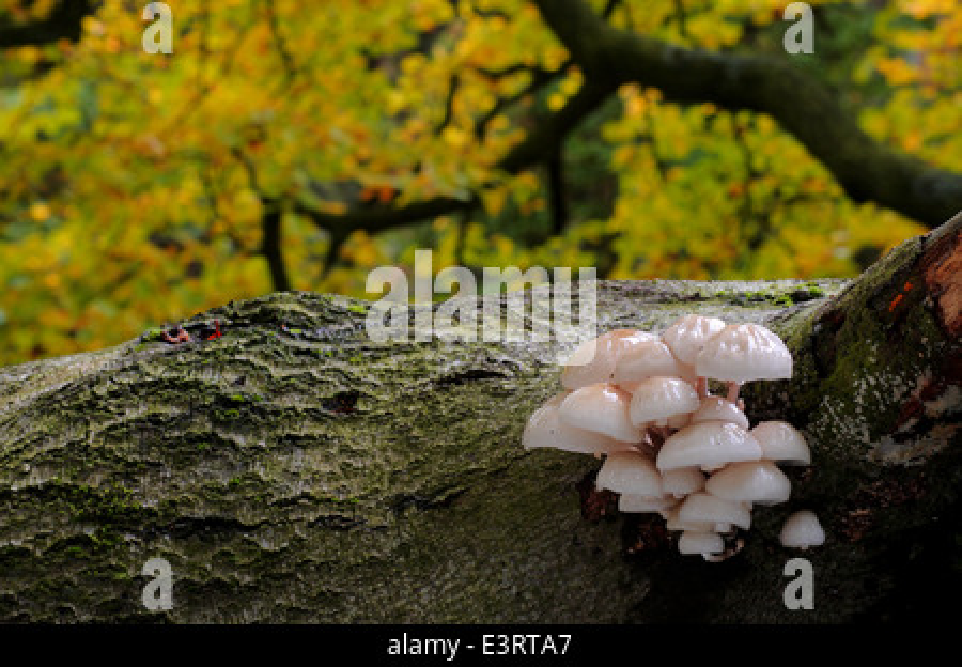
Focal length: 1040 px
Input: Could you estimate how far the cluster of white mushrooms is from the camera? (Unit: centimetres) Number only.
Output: 49.0
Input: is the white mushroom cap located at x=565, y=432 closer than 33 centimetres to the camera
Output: No.
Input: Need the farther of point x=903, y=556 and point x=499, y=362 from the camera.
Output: point x=499, y=362
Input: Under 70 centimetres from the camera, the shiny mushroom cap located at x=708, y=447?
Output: Yes.
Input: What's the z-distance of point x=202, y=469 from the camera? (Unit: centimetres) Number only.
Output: 55.2
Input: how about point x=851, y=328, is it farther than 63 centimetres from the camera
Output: No.
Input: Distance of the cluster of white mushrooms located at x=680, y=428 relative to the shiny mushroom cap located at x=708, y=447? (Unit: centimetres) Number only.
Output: 3.4
